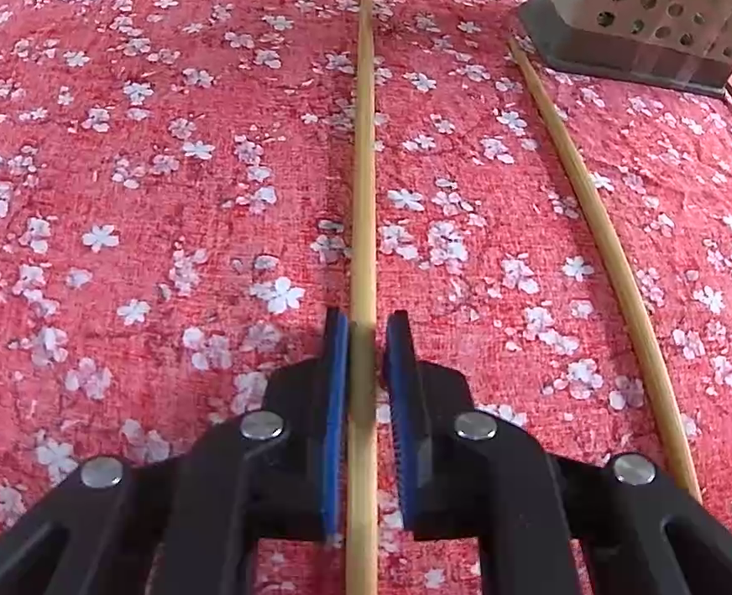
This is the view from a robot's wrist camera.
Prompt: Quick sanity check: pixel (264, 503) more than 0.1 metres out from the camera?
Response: no

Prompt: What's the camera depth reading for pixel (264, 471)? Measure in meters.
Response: 0.078 metres

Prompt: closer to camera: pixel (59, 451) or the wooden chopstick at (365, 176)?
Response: pixel (59, 451)

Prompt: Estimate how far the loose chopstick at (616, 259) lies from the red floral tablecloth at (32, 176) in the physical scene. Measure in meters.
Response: 0.197 metres

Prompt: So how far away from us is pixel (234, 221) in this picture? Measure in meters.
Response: 0.148 metres

